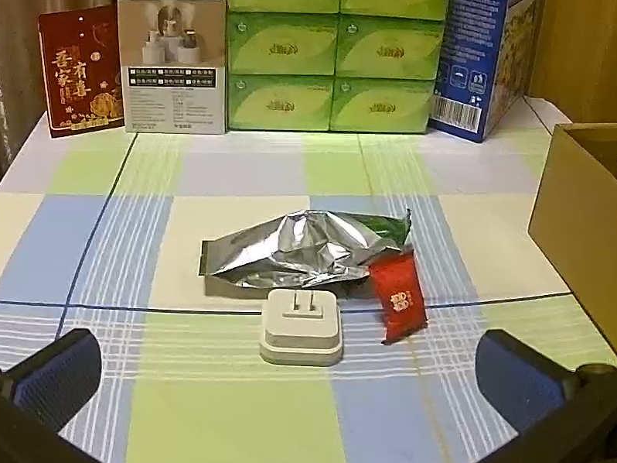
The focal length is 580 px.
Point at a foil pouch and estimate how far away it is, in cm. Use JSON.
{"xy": [311, 248], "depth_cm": 49.8}
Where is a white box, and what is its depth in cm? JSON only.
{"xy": [169, 18], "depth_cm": 65.5}
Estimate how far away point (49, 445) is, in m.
0.070
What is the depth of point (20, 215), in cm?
57.0
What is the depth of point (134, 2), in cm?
64.2
